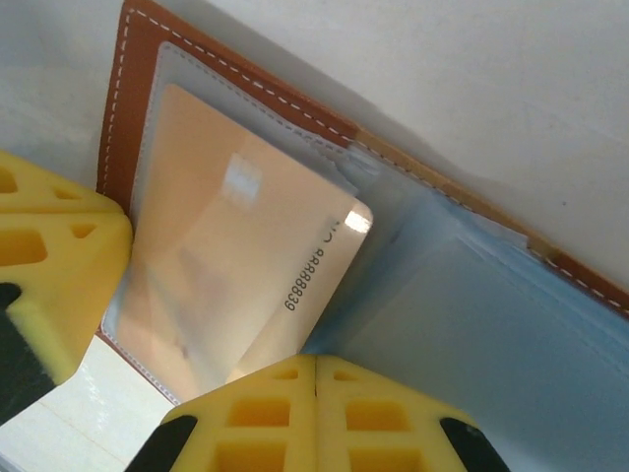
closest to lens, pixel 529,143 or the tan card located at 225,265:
pixel 529,143
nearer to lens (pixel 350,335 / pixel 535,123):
pixel 535,123
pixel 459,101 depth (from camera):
2.8 inches
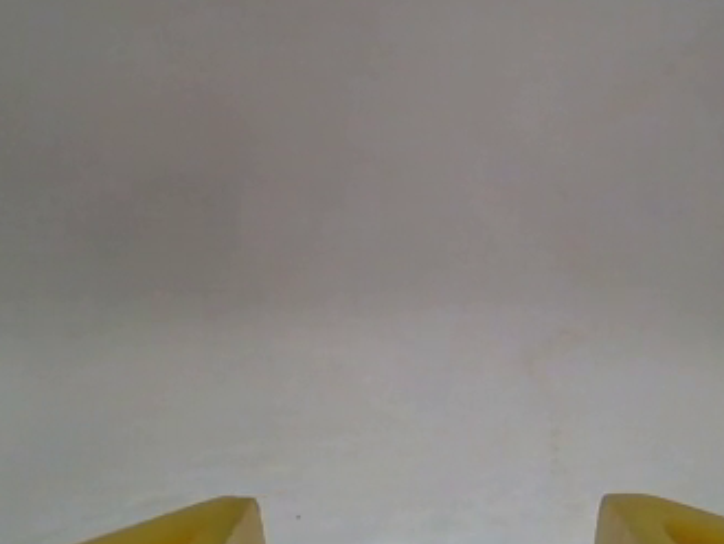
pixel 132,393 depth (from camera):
7.1 inches
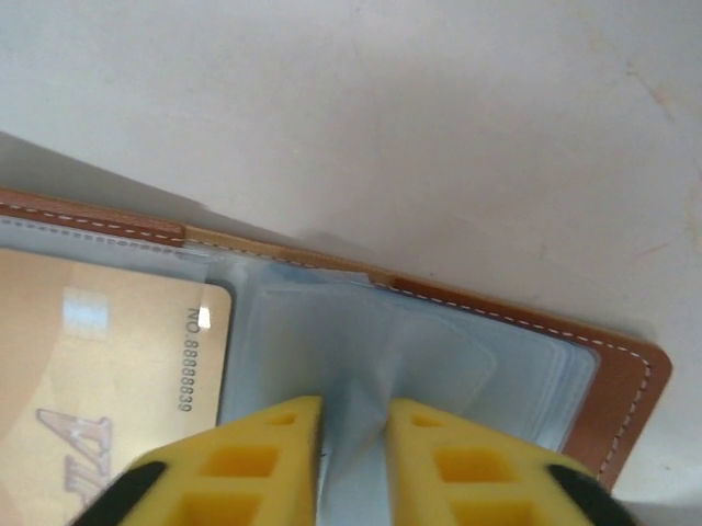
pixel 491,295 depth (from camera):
3.5 inches
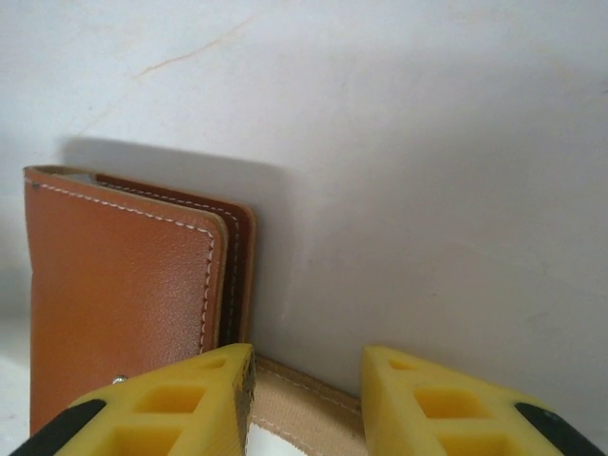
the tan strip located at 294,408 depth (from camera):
3.7 inches
